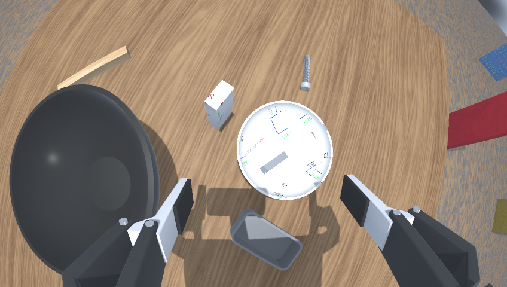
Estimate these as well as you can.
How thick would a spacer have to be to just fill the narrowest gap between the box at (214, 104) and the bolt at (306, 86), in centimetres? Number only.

9

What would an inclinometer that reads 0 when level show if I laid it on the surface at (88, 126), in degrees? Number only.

52

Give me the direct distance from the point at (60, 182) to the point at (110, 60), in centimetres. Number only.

16

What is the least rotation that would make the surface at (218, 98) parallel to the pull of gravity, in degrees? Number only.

90

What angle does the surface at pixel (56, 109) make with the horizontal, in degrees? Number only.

80

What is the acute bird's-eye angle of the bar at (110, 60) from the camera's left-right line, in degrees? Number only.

26

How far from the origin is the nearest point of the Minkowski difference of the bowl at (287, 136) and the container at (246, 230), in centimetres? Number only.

2

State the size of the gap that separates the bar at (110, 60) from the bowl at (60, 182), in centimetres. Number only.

7

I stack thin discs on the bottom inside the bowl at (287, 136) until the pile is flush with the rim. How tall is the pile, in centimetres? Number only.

3

